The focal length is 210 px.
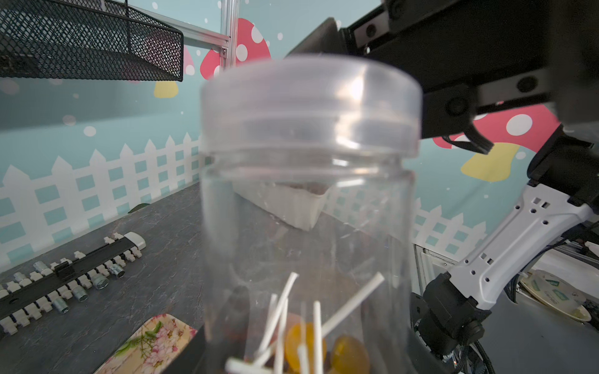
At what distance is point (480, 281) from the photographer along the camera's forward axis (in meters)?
0.332

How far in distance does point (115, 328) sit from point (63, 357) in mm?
55

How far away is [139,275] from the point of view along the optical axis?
0.412 metres

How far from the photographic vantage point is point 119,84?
1.569 ft

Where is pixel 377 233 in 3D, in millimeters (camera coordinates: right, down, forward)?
(43, 28, 120)

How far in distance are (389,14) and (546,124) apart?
67.2cm

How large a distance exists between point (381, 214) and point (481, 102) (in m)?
0.069

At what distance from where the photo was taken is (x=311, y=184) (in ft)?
0.228

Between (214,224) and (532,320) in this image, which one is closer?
(214,224)

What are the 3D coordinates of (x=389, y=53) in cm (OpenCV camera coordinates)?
(4.3, -5.9, 10.3)

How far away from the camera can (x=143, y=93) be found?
52.9cm

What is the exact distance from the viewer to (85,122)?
444mm

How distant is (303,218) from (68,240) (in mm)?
670

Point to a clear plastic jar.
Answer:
[307, 227]

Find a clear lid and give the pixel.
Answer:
(311, 104)

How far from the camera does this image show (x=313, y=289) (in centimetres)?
5.9

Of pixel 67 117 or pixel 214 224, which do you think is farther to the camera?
pixel 67 117

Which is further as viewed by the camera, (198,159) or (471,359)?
(198,159)

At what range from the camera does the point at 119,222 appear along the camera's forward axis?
509 millimetres
